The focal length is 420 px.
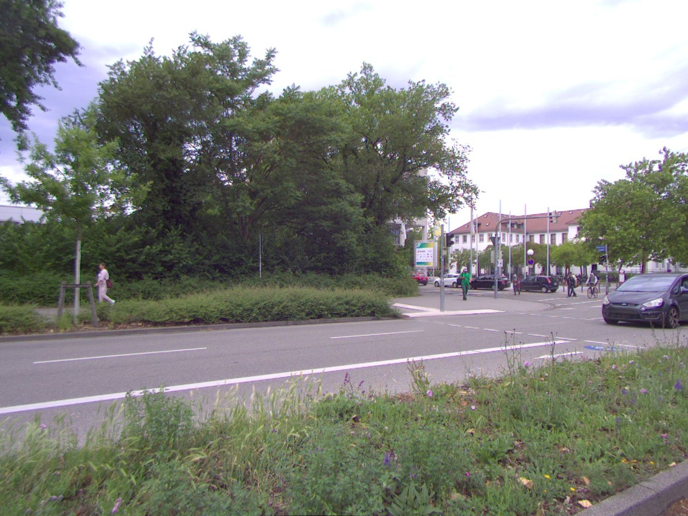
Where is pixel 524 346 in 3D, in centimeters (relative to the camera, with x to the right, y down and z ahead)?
(355, 168, 855)

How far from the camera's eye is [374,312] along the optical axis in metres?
15.0

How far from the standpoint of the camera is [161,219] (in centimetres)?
1984

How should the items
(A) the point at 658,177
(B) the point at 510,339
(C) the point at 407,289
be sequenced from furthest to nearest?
(A) the point at 658,177, (C) the point at 407,289, (B) the point at 510,339

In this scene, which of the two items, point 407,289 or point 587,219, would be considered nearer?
point 407,289

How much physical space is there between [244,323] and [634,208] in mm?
39829

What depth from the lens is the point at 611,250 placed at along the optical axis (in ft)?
146

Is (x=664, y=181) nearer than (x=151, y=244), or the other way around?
(x=151, y=244)

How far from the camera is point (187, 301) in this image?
11.8 meters

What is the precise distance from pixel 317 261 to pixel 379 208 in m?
13.6

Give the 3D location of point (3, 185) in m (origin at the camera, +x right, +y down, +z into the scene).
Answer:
(-7.98, -1.62, 9.53)

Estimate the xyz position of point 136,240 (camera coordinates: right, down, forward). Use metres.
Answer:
(-8.81, -0.73, 17.50)

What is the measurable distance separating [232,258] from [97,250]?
6132 millimetres

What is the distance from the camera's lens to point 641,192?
3942 cm

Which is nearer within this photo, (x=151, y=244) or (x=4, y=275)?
(x=4, y=275)

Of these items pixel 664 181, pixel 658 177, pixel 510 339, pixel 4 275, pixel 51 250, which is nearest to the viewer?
pixel 510 339

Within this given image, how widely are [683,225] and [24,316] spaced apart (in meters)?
49.1

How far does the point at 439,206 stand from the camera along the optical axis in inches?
1278

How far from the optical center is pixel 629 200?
40.3 m

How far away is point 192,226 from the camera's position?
21.1 metres

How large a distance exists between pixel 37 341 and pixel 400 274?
21.4 m

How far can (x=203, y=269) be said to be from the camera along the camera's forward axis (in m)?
18.8

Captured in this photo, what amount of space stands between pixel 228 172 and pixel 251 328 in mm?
10788
